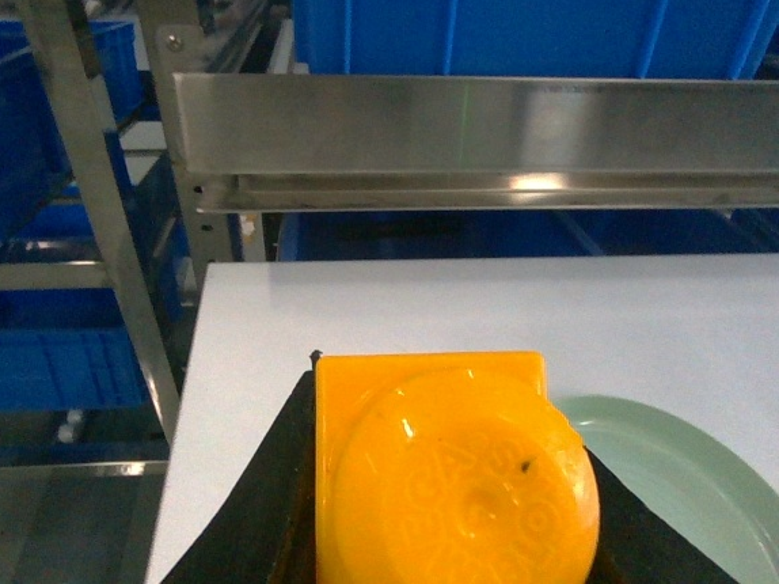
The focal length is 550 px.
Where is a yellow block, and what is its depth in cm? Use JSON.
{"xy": [453, 469], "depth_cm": 6.3}
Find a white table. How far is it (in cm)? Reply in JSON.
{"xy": [481, 307], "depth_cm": 45.4}
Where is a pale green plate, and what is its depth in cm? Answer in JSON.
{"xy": [692, 474], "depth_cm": 33.2}
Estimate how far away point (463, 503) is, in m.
0.063
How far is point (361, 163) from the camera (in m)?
0.371
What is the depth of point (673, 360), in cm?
41.6
